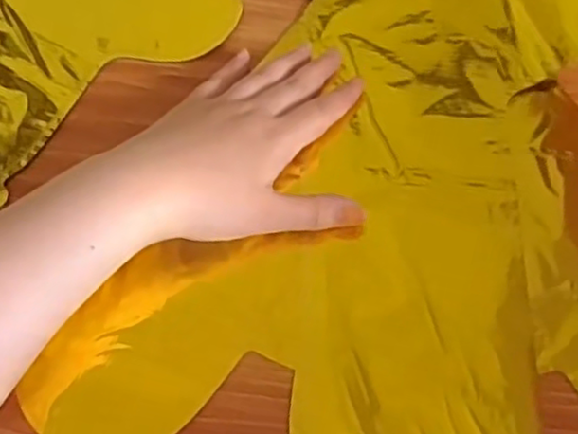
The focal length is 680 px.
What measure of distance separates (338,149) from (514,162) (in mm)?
104

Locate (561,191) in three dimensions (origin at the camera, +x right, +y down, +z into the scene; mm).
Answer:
(158, -14, 406)

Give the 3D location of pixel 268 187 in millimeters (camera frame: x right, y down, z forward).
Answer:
(-11, -16, 373)

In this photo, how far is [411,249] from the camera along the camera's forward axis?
1.264 feet

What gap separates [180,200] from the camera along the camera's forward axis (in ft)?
1.141

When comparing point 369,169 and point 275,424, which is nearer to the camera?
point 275,424

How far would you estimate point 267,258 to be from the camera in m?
0.386

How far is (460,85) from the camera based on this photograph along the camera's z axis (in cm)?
44.0

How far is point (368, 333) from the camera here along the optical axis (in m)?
0.363

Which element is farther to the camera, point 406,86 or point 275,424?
point 406,86

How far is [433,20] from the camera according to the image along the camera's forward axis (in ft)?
1.536

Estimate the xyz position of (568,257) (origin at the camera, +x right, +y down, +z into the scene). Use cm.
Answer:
(15.5, 2.3, 38.7)

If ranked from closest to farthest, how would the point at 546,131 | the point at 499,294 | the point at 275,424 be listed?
1. the point at 275,424
2. the point at 499,294
3. the point at 546,131

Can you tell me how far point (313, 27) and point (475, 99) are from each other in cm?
11.5

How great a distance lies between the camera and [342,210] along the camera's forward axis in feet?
1.241

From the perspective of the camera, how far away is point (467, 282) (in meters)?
0.377

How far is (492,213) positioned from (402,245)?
55mm

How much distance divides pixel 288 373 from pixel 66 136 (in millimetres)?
195

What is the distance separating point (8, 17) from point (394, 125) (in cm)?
27.4

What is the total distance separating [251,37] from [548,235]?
0.222 m

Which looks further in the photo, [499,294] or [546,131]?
[546,131]

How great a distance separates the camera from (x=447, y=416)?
34.3 centimetres

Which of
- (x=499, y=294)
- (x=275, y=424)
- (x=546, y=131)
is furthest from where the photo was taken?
(x=546, y=131)
